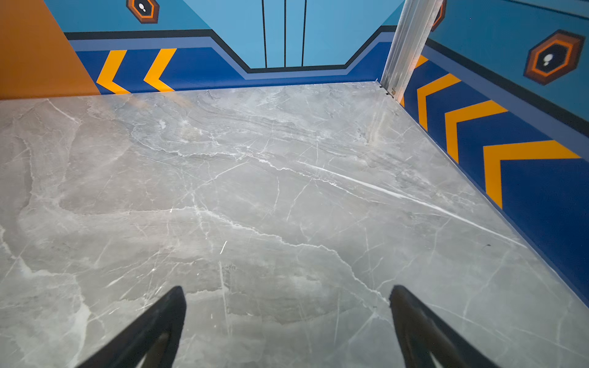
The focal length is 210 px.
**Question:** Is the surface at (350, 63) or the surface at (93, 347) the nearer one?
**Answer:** surface at (93, 347)

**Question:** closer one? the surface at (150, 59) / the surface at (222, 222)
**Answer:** surface at (222, 222)

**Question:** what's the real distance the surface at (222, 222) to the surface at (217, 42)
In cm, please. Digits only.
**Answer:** 32.2

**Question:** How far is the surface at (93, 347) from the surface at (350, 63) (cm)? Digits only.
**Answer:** 50.9

